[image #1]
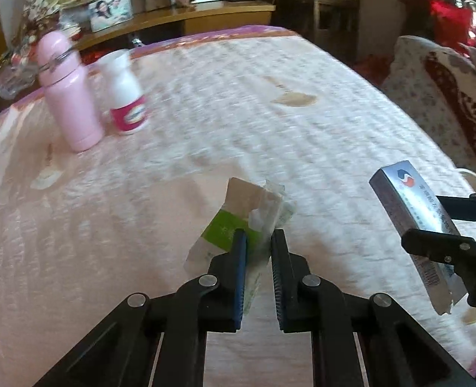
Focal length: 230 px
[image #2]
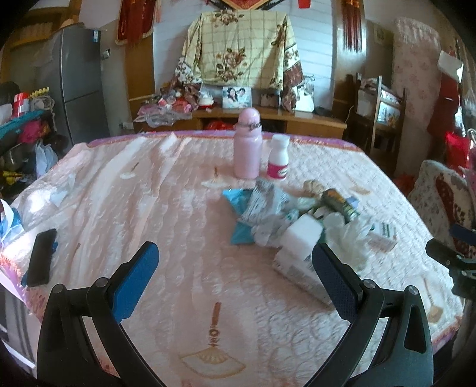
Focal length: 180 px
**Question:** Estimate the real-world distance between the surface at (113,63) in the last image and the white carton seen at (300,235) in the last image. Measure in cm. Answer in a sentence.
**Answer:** The surface at (113,63) in the last image and the white carton seen at (300,235) in the last image are 227.1 cm apart.

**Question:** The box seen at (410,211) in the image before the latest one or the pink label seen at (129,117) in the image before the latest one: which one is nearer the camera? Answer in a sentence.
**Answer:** Of the box seen at (410,211) in the image before the latest one and the pink label seen at (129,117) in the image before the latest one, nearest the camera position is the box.

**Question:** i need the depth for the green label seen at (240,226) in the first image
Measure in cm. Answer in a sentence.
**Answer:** The depth of the green label seen at (240,226) in the first image is 12.1 cm.

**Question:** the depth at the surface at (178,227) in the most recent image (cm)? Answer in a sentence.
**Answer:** The distance from the camera to the surface at (178,227) in the most recent image comes out to 31.2 cm.

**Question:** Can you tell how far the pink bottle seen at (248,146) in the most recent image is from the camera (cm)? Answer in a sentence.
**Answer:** From the lens, the pink bottle seen at (248,146) in the most recent image is about 38.8 cm away.

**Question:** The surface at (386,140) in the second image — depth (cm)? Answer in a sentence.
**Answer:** Seen from the camera, the surface at (386,140) in the second image lies at a depth of 115.6 cm.

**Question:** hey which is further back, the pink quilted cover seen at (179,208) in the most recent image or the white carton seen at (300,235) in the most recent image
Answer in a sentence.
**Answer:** Comparing how far the pink quilted cover seen at (179,208) in the most recent image and the white carton seen at (300,235) in the most recent image are from the camera, the farther is the pink quilted cover.

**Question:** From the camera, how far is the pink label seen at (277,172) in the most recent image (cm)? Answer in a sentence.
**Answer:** From where the picture was taken, the pink label seen at (277,172) in the most recent image is about 41.7 cm away.

